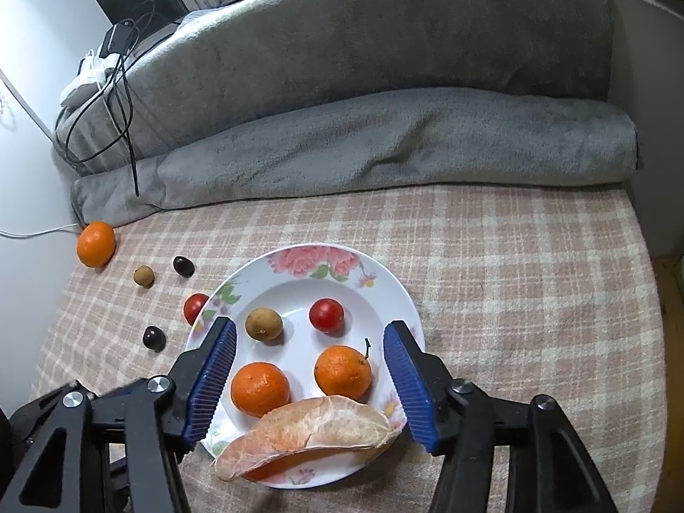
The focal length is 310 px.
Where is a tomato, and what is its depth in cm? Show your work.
Position in the image: (326, 315)
Endpoints: (309, 315), (343, 315)
Apparent size = 343 − 309 = 34 px
True size ≈ 2.4 cm
Depth = focal length × true size / apparent size = 310 × 2.4 / 34 = 21.9 cm
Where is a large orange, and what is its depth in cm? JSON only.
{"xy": [96, 244], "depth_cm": 38.6}
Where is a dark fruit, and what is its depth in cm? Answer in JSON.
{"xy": [154, 340], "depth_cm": 27.0}
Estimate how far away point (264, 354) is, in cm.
22.8
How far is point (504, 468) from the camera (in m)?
0.121
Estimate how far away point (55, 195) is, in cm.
44.3
